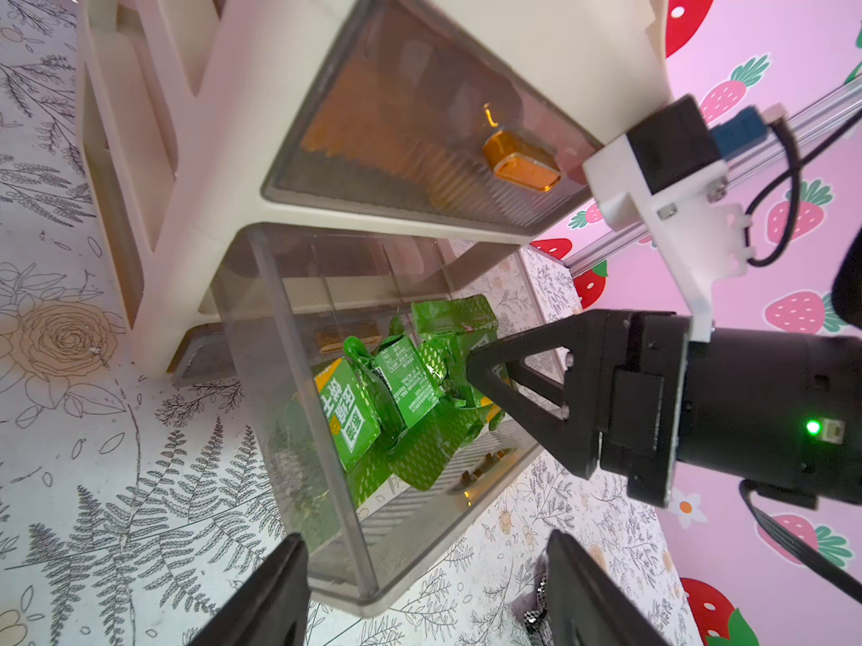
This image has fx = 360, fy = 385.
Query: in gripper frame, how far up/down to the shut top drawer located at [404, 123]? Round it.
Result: 4 in up
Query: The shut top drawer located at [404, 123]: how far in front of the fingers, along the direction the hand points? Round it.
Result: about 2 in
